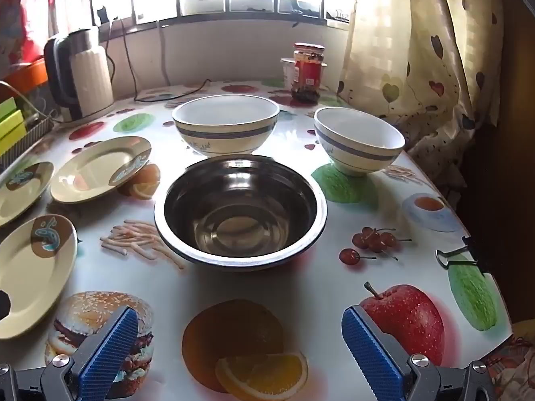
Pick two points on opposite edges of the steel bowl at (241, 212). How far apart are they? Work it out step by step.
True size ≈ 12.5 cm
Edge pixels: (154, 212), (326, 212)
Size in the image = 326 - 154 = 172 px
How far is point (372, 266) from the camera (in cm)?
18.1
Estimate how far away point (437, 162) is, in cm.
44.8
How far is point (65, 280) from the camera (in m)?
0.161
